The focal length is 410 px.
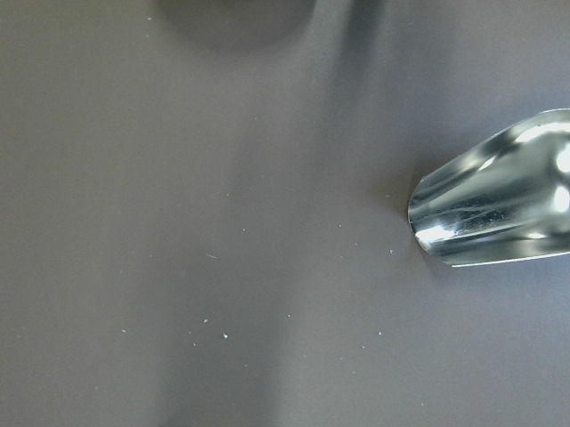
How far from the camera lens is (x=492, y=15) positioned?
0.325 m

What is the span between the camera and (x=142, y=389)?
316 mm

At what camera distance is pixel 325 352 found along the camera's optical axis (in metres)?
0.314

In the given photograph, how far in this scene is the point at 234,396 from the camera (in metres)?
0.314

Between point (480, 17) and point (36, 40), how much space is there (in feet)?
1.177

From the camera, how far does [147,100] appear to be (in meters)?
0.328

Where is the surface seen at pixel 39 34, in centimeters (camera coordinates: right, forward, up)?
(-20.1, 33.4, 14.6)

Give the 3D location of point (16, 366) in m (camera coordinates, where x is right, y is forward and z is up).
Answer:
(-0.210, 0.320, -0.121)

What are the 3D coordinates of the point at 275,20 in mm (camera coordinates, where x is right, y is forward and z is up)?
(-8, 328, 154)

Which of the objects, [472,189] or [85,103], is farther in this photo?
[85,103]

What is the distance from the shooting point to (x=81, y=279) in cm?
32.2

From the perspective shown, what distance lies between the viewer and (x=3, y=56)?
0.335m

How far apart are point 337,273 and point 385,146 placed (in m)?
0.106

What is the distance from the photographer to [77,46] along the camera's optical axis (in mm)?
333

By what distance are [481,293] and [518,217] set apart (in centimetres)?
6.5

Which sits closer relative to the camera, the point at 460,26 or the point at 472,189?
the point at 472,189

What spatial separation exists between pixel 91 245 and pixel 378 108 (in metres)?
0.250

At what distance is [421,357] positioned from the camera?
31.2 centimetres

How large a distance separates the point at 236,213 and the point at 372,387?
0.169 m

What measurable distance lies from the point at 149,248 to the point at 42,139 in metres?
0.125
